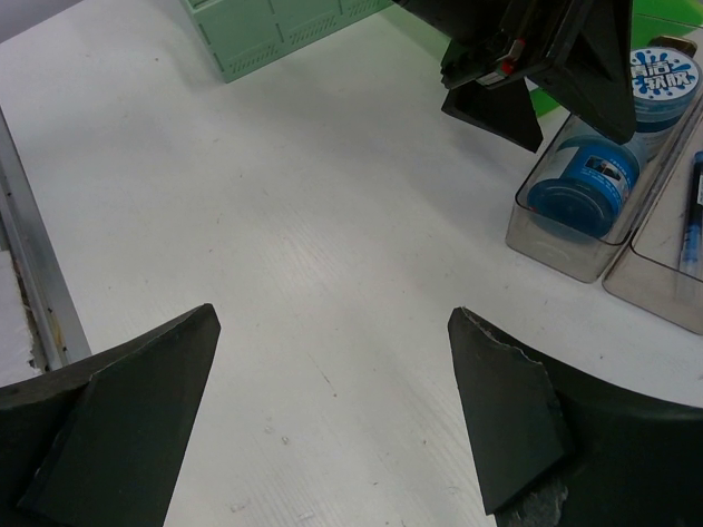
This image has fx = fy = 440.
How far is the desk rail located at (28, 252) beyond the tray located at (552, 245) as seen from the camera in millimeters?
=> 138 millimetres
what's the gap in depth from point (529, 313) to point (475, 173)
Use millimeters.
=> 73 millimetres
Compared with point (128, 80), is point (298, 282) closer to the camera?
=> yes
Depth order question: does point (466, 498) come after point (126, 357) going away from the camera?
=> yes
